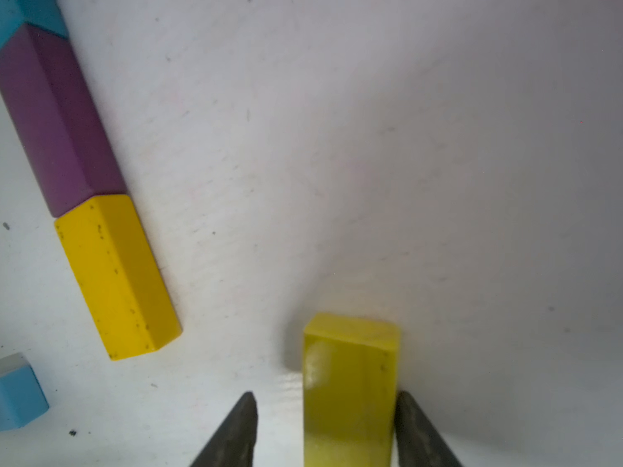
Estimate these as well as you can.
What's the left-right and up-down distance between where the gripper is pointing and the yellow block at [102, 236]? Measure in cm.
8.2 centimetres to the left, 4.5 centimetres up

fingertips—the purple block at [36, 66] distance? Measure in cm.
14.9 centimetres

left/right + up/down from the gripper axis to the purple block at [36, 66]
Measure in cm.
10.1 centimetres to the left, 9.7 centimetres up

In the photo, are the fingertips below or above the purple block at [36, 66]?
below

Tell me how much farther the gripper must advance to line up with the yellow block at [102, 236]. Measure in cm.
3.2 centimetres

